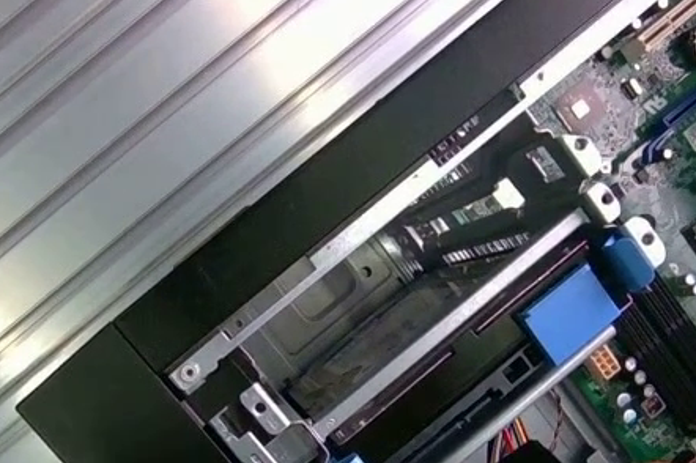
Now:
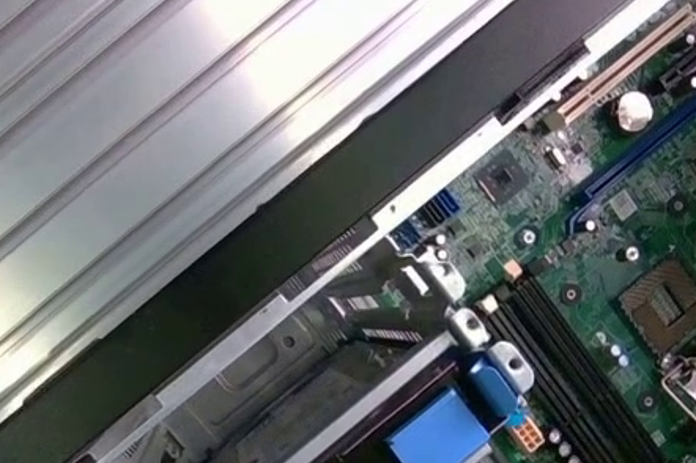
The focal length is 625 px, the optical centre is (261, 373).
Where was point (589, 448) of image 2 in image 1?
[665, 375]
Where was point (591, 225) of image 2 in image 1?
[668, 154]
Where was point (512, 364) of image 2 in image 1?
[644, 240]
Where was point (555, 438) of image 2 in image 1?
[630, 366]
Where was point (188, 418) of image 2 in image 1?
[265, 346]
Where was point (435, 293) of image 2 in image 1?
[568, 171]
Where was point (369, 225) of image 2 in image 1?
[514, 94]
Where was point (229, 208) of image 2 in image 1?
[307, 140]
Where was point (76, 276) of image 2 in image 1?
[156, 206]
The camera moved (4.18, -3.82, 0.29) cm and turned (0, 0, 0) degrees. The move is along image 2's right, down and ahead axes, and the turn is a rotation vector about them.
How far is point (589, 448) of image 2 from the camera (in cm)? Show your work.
Same point in image 1: (665, 375)
Lens distortion: small
Corrected for the turn = (665, 375) rotated by (0, 0, 0) degrees = (665, 375)
Shift in x = 665 - 589 = 76 px
Pixels from centre = 665 - 261 = 404 px
Depth = (focal length · move right - pixels from centre · move ahead) / shift = (625 · 4.18 - 404 · 0.29) / 76 = (2612.5 - 117.16) / 76 = 2495.34 / 76 = 32.8 cm
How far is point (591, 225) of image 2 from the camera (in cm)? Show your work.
Same point in image 1: (668, 154)
Lens distortion: small
Corrected for the turn = (668, 154) rotated by (0, 0, 0) degrees = (668, 154)
Shift in x = 668 - 591 = 77 px
Pixels from centre = 668 - 261 = 407 px
Depth = (focal length · move right - pixels from centre · move ahead) / shift = (625 · 4.18 - 407 · 0.29) / 77 = (2612.5 - 118.03) / 77 = 2494.47 / 77 = 32.4 cm
